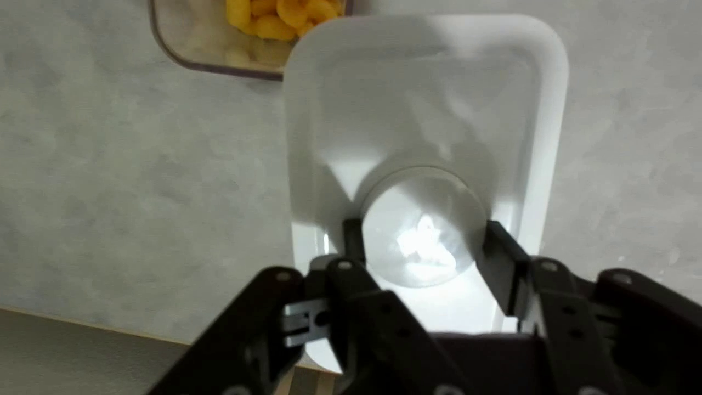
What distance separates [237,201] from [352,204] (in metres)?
0.29

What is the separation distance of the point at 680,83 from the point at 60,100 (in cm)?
57.4

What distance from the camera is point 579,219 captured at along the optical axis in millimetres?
432

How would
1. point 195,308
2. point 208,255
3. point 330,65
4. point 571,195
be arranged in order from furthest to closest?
point 195,308 > point 208,255 > point 571,195 > point 330,65

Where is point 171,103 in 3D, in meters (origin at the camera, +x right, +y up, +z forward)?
(-0.171, 0.090, 0.379)

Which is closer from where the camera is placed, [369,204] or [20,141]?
[369,204]

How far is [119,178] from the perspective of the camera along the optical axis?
16.30 inches

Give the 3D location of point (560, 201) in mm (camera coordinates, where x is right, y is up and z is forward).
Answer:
(217, -1, 422)

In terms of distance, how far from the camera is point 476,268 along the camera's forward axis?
7.04 inches

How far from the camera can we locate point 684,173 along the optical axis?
0.41 metres

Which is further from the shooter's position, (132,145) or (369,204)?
(132,145)

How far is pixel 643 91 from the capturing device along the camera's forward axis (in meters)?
0.37

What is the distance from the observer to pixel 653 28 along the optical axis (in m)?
0.35

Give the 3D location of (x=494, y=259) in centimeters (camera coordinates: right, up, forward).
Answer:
(5.3, -2.2, 15.1)

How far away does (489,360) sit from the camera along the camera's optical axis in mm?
89

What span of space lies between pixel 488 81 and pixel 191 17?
0.965 feet

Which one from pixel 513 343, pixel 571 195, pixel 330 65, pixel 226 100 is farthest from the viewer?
pixel 571 195

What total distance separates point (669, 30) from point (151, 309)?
1.985ft

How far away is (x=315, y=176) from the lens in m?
0.16

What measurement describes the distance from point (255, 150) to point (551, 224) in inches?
12.68

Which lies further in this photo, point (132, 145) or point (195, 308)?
point (195, 308)

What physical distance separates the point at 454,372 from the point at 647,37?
40.2 centimetres

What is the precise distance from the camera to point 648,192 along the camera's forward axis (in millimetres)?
417
